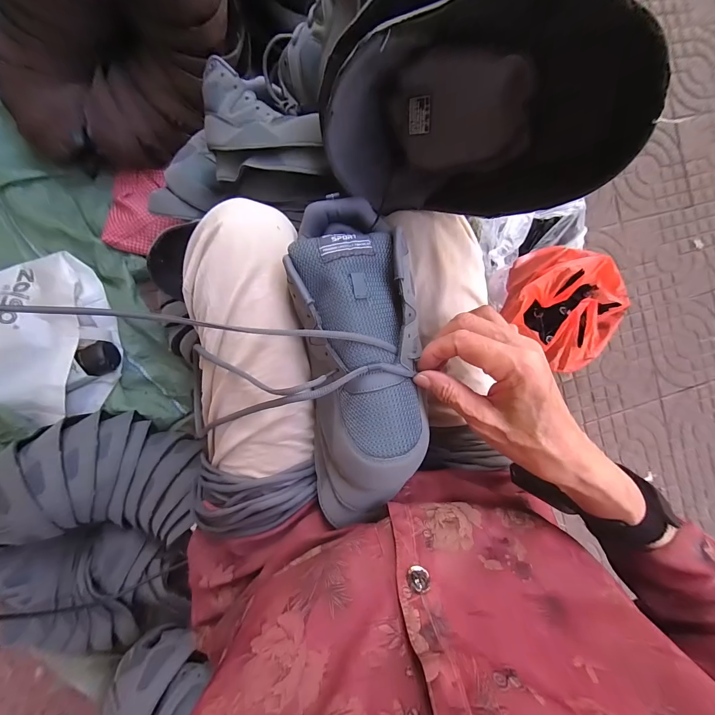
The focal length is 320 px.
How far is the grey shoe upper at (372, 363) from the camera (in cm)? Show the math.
Edges: (335, 198), (381, 512)
True size ≈ 26.7 cm
Apparent size = √((381 - 335)² + (512 - 198)²) = 317 px
Distance = focal length × true size / apparent size = 320 × 26.7 / 317 = 27.0 cm
